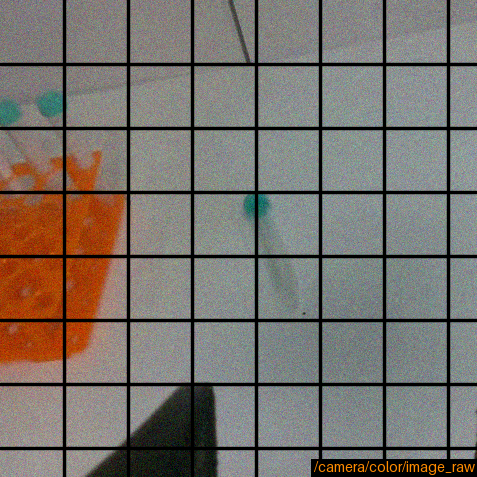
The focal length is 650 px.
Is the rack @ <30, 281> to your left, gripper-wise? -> yes
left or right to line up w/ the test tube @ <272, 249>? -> left
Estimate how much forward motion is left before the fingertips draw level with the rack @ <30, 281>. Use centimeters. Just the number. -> 33.1
